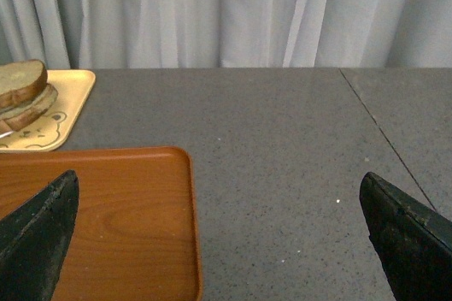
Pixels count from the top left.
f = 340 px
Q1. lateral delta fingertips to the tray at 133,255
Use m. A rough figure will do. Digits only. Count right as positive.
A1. -0.07

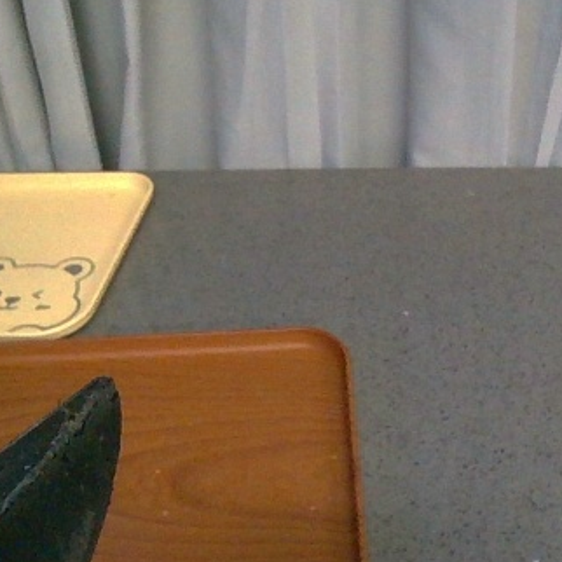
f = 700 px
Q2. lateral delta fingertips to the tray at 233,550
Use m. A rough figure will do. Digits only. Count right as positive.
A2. -0.07

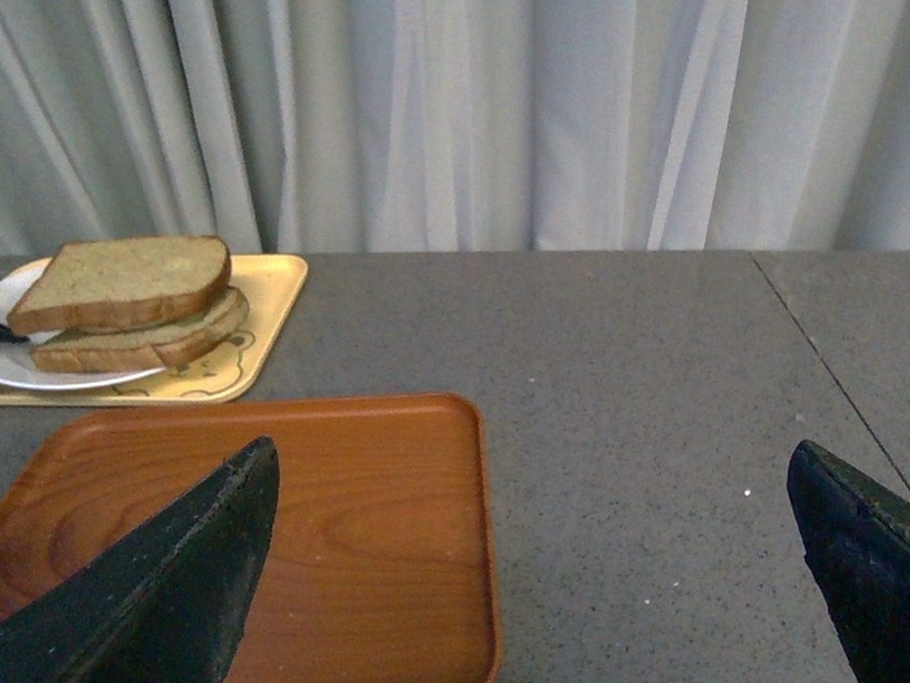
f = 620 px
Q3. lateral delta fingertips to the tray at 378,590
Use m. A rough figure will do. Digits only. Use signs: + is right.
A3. -0.07

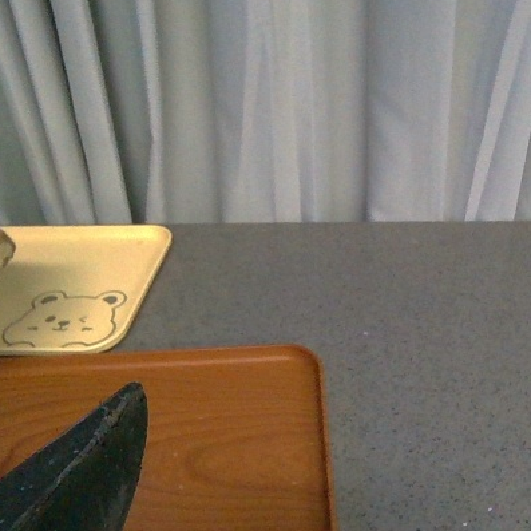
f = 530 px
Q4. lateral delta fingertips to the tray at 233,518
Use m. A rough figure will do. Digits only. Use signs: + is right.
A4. -0.07

